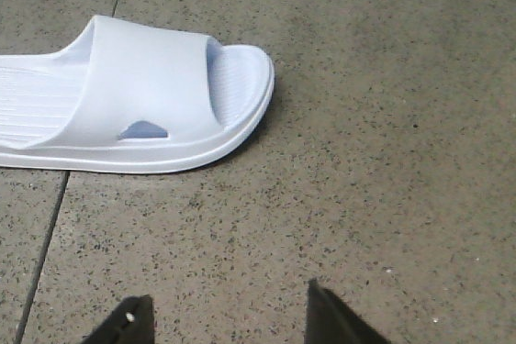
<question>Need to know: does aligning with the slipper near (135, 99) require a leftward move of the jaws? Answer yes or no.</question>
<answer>yes</answer>
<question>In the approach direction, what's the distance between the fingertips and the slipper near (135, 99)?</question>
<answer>18.0 centimeters</answer>
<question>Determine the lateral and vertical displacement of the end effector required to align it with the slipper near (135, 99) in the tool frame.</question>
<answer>left: 5.5 centimeters, up: 3.4 centimeters</answer>
